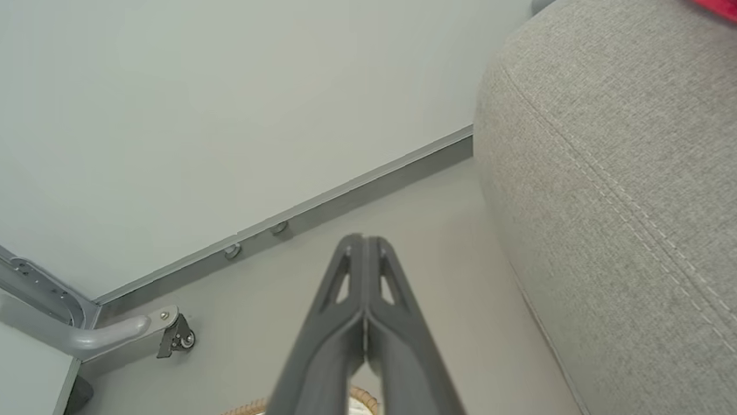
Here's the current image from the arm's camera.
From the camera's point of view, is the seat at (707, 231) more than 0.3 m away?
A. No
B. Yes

A

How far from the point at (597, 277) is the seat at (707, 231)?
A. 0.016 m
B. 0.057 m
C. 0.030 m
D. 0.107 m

B

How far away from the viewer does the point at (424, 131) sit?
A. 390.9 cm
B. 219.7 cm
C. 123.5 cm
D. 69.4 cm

D

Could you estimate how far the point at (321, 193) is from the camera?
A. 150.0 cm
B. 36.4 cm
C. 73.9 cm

C

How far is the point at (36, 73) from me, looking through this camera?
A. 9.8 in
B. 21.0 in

B

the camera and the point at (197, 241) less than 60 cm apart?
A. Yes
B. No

B

